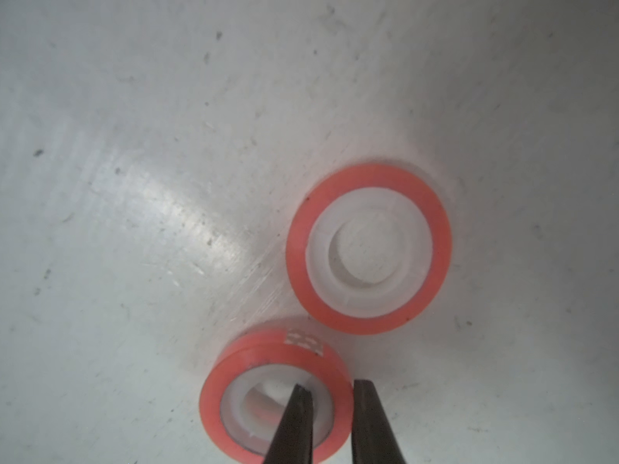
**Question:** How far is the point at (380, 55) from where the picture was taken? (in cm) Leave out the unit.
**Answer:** 7.3

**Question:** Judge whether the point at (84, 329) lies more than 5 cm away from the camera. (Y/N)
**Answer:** Y

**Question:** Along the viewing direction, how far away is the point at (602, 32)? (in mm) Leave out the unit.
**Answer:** 75

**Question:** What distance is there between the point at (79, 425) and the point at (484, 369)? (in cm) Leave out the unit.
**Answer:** 16.1

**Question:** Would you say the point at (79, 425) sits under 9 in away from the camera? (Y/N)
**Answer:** Y

